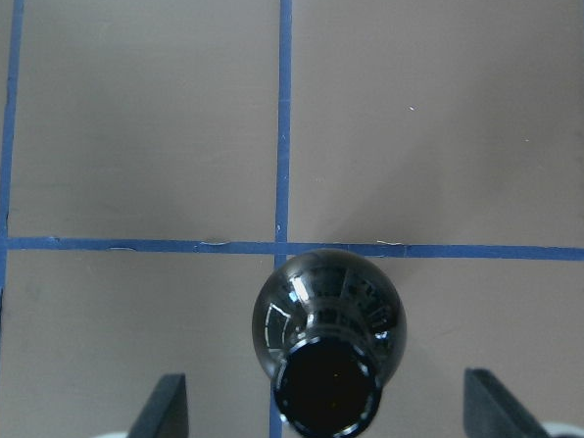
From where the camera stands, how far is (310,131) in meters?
0.37

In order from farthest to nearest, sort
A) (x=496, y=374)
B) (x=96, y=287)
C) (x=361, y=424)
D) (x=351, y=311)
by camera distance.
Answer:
1. (x=96, y=287)
2. (x=496, y=374)
3. (x=351, y=311)
4. (x=361, y=424)

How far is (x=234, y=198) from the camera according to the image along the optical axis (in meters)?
0.37

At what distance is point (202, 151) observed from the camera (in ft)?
1.24

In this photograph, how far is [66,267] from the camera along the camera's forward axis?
1.255ft

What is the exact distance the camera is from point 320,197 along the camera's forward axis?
1.203 ft

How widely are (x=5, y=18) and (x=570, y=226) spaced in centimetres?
51.0

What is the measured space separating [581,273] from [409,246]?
13.1 centimetres

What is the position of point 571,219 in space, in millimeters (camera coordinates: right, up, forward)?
(216, -1, 348)

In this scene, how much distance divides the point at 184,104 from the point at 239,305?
174 mm

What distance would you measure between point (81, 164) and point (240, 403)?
0.24 m

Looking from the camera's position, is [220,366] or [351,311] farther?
[220,366]

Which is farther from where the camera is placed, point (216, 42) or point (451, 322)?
point (216, 42)

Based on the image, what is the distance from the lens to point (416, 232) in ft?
1.18

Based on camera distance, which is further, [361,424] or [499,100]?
[499,100]

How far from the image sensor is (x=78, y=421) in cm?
37.4

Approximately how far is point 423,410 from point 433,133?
0.22 m

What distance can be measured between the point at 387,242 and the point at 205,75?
20.5cm

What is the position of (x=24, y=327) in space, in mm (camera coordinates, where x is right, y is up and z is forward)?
(-226, -92, 383)

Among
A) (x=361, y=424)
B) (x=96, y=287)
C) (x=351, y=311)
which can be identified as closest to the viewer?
(x=361, y=424)

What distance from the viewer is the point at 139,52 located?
15.25 inches

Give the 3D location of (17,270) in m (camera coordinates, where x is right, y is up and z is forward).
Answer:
(-0.235, -0.044, 0.386)

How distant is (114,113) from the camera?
1.268 feet
